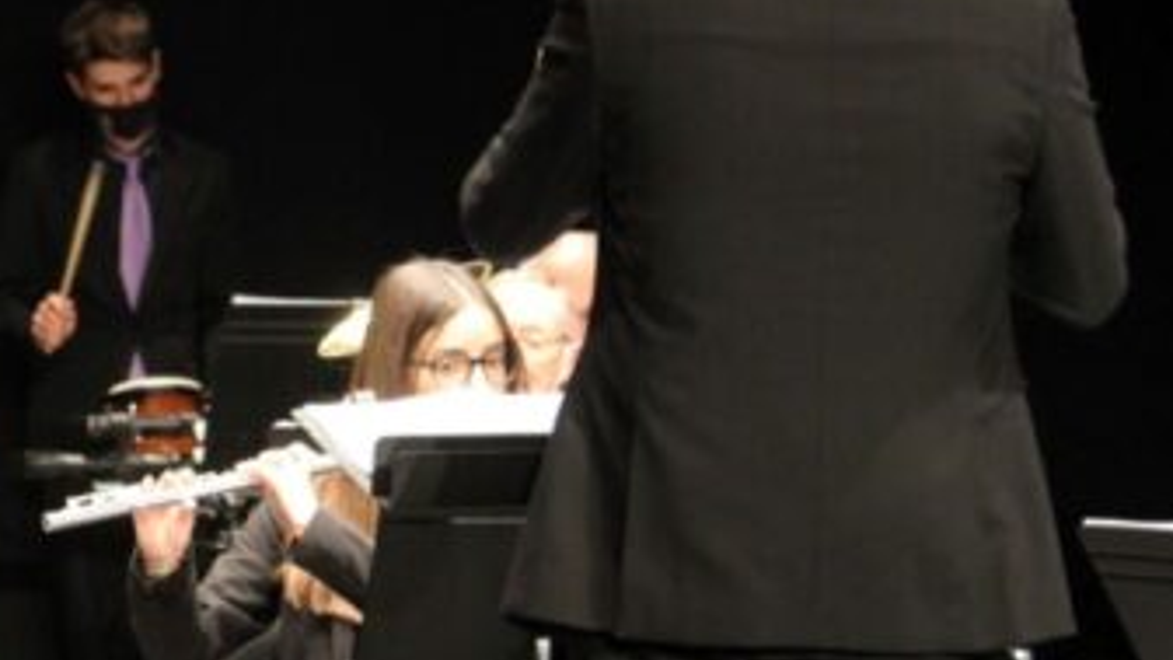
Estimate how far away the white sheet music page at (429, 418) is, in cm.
671.1
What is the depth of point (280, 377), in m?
11.781
